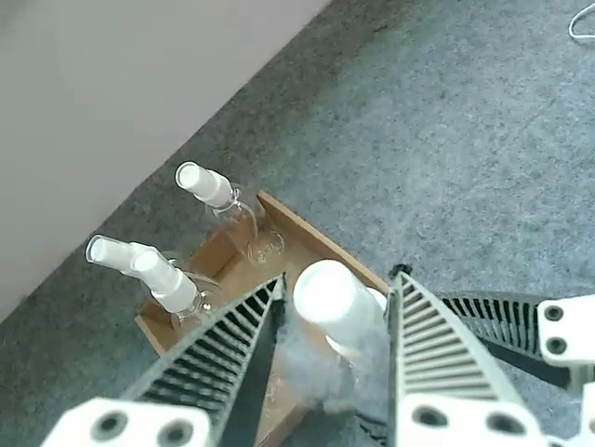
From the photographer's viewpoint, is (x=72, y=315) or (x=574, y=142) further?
(x=72, y=315)

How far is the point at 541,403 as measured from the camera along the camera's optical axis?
0.895 ft

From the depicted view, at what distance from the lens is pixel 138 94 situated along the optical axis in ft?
1.41

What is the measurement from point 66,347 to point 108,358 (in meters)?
0.05

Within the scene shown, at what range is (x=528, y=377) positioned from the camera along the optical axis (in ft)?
0.93

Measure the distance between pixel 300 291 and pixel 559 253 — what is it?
0.28 metres

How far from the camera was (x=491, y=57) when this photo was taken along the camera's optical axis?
42.1 cm

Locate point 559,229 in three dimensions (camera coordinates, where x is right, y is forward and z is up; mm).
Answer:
(200, 321, -5)

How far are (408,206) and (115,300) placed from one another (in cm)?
29.5

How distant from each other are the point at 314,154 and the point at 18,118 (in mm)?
269

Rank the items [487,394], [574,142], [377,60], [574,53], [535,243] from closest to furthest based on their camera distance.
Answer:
[487,394] → [535,243] → [574,142] → [574,53] → [377,60]

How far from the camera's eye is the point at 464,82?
41.5 cm

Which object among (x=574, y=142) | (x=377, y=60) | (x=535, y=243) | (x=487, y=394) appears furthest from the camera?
(x=377, y=60)

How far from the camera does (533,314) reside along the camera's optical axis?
0.14 meters

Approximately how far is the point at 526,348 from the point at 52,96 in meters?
0.41

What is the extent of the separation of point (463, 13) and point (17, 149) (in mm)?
471

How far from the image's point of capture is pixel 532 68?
40.0 cm

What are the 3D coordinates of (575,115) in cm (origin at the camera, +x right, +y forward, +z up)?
(24.0, 36.2, 9.2)

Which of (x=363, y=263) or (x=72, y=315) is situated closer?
(x=363, y=263)

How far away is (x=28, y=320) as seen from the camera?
1.436ft

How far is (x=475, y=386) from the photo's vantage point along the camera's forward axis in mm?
84

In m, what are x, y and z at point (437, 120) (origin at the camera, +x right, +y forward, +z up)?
(0.135, 0.403, 0.098)

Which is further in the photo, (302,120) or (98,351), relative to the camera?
(302,120)
